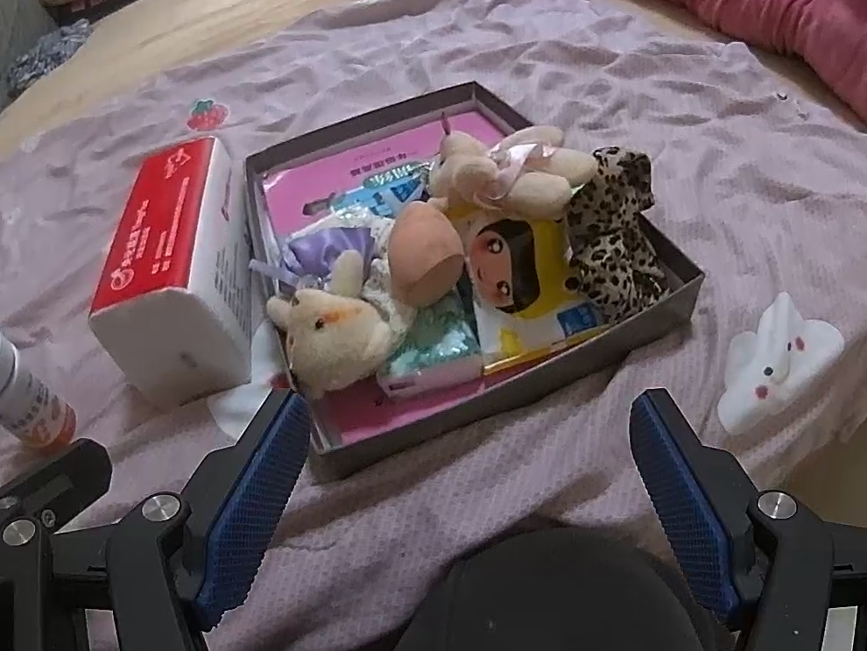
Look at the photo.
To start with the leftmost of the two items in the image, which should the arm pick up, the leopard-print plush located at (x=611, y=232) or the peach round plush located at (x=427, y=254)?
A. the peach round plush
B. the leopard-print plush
A.
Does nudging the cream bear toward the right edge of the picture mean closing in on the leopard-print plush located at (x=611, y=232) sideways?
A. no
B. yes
B.
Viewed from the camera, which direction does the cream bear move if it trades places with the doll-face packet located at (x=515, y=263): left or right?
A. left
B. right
B.
